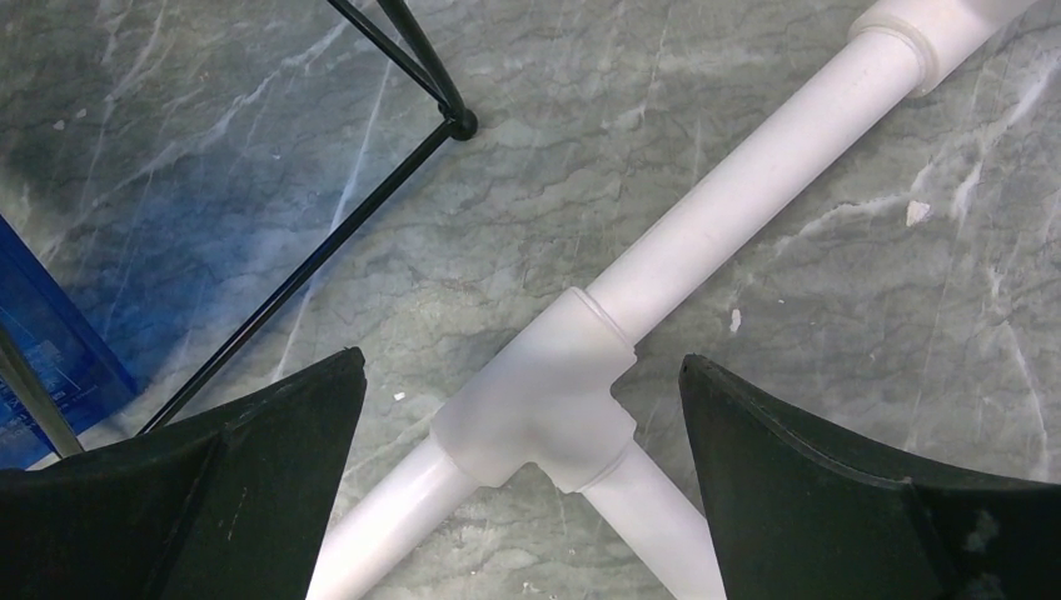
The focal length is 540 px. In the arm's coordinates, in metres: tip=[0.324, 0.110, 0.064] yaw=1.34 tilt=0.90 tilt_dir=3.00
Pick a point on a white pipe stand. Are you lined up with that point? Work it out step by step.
White pipe stand: at (536, 413)
Going straight down, the gripper lands at: (531, 358)
Error right in the picture ~ 0.002 m
Error up in the picture ~ -0.017 m
Picture right, in the arm's axes = (cos(yaw), sin(yaw)) = (cos(1.34), sin(1.34)) = (0.229, 0.973)
Picture up, in the arm's axes = (-sin(yaw), cos(yaw)) = (-0.973, 0.229)
Move = error right * picture right + error up * picture up = 0.002 * (0.229, 0.973) + (-0.017) * (-0.973, 0.229) = (0.017, -0.002) m
New position = tip + move = (0.324, 0.110) + (0.017, -0.002) = (0.341, 0.108) m
Length of the move = sqrt(0.017**2 + (-0.002)**2) = 0.017 m
Lined up (within 0.02 m)? 0.017 < 0.02, so yes
